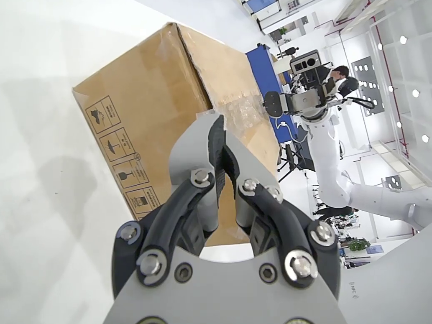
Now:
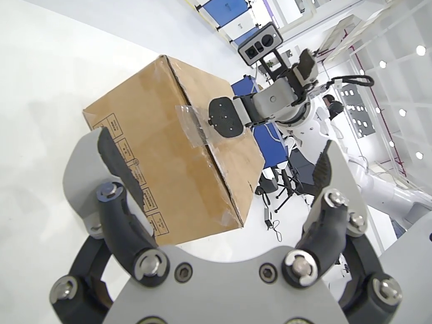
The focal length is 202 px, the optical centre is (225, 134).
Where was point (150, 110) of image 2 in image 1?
[154, 96]
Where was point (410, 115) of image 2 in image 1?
[423, 96]
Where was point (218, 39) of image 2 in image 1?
out of view
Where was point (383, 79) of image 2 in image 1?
[401, 56]
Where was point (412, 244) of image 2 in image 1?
[426, 247]
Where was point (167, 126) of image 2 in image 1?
[175, 119]
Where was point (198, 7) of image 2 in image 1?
out of view
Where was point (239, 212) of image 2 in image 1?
hidden
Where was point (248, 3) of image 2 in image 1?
out of view
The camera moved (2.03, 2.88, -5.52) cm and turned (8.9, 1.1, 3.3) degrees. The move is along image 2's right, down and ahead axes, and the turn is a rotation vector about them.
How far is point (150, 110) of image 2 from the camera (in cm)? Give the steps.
Match in image 1: (154, 96)
Lens distortion: small
Without the rotation = (154, 96) rotated by (-8.9, -1.1, -3.3) degrees = (150, 132)
Parallax in y = 132 - 110 = 22 px
Pixels from centre = 132 - 134 = -2 px
Depth = (focal length * move down - pixels from centre * move ahead) / parallax = (202 * 2.88 - (-2) * (-5.52)) / 22 = (581.76 - 11.04) / 22 = 570.72 / 22 = 25.9 cm
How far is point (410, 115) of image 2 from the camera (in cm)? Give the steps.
Match in image 1: (423, 96)
Lens distortion: too large to triangulate
Depth: about 527.1 cm
